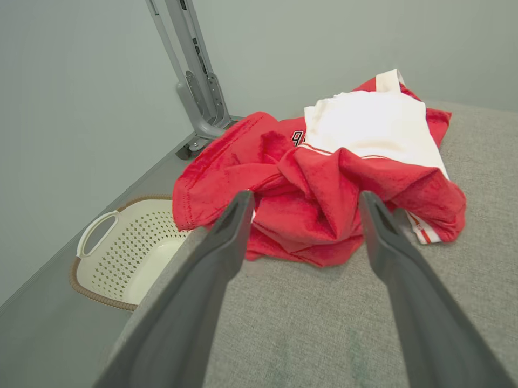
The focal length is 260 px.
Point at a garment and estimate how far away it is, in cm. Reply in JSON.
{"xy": [285, 159], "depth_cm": 21.8}
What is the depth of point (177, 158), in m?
0.98
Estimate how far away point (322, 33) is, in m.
0.68
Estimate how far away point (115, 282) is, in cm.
58.0
